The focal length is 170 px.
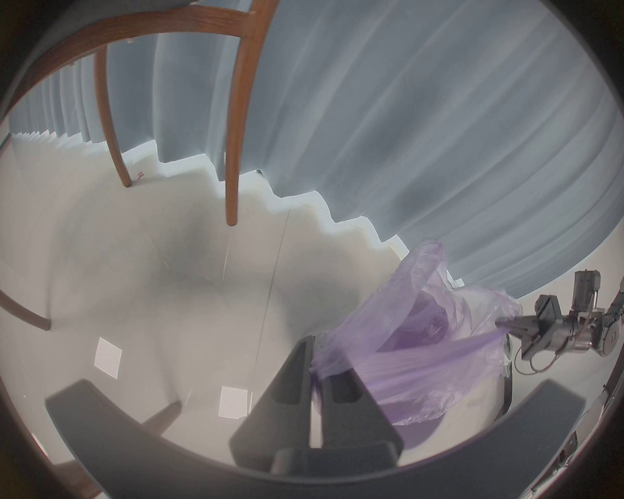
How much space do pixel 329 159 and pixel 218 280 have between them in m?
0.416

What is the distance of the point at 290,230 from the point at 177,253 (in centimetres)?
29.7

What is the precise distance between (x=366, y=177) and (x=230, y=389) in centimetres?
55.8

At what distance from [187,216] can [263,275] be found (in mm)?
250

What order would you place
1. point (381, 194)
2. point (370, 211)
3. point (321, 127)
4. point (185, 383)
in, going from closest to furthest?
1. point (185, 383)
2. point (321, 127)
3. point (381, 194)
4. point (370, 211)

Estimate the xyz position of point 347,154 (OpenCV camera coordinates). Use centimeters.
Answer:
(10.0, -26.7, 42.1)

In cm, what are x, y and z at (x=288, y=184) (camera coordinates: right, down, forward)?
(-6.1, -17.9, 43.3)

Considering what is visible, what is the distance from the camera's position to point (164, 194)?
1.173ft

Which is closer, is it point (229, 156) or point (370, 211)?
point (229, 156)

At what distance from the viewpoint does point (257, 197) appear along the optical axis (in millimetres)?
489

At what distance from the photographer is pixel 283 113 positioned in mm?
334

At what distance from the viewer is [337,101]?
10.15 inches

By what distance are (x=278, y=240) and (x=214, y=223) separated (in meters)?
0.174

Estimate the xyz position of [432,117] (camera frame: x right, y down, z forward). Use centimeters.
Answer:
(24.0, -26.2, 23.1)

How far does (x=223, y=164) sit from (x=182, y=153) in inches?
5.81

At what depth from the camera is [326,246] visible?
0.514 meters

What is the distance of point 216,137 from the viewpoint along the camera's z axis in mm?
339

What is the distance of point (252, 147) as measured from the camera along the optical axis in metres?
0.393

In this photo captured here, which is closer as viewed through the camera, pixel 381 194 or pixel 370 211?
pixel 381 194

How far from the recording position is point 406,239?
65.4 cm

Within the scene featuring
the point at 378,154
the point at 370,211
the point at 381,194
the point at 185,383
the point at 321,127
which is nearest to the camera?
the point at 185,383

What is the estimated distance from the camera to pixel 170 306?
26.4 cm

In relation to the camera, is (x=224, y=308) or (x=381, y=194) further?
(x=381, y=194)
